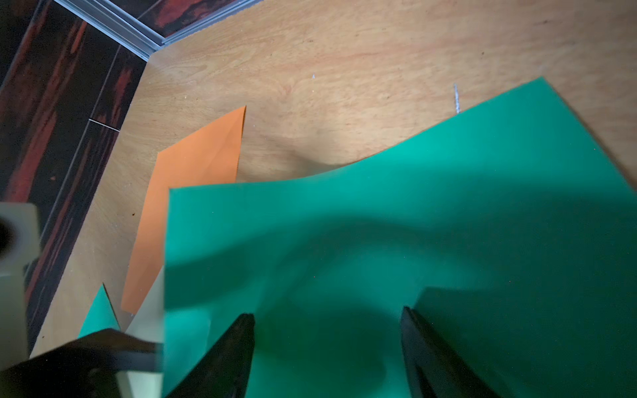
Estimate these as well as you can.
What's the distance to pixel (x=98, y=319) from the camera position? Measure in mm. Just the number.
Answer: 289
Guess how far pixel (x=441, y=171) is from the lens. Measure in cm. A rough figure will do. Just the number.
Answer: 10
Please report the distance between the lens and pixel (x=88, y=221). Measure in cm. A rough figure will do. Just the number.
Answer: 44
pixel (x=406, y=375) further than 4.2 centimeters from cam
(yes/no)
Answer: Yes.
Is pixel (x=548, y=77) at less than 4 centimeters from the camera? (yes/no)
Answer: No.
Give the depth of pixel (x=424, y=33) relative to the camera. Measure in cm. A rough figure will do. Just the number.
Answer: 13
